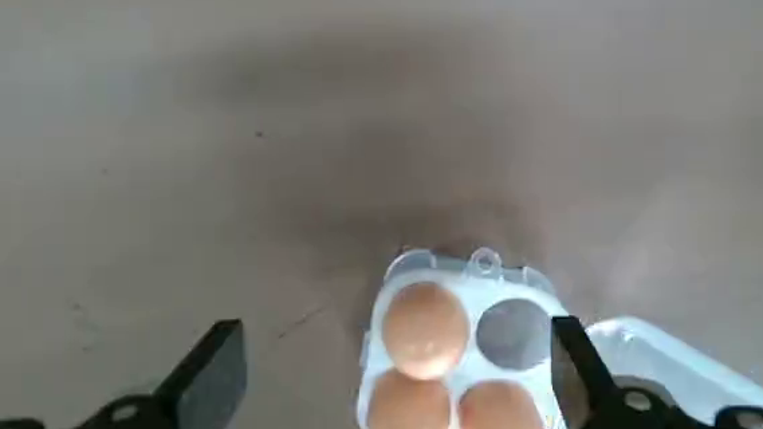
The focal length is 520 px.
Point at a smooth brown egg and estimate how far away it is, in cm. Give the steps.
Position in the image: (499, 417)
Edges: (460, 419), (539, 419)
Span in the image = 539 - 460 = 79 px
True span ≈ 3.9 cm
Depth = focal length × true span / span in the image = 520 × 3.9 / 79 = 25.7 cm
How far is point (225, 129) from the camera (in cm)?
27.7
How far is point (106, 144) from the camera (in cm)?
28.1
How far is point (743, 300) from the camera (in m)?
0.284
